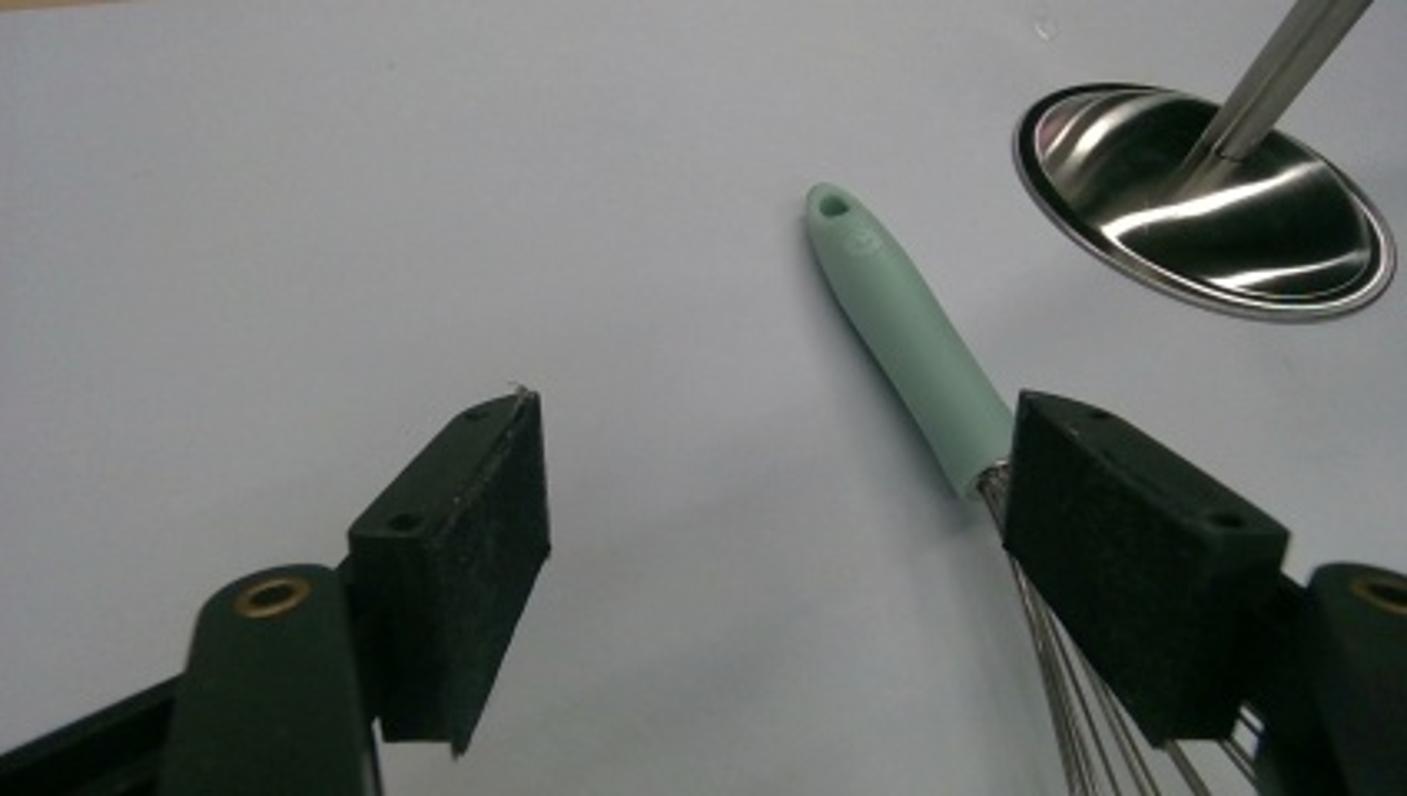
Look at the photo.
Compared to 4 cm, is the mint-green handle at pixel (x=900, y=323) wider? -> no
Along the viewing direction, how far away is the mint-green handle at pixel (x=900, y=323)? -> 20.4 cm
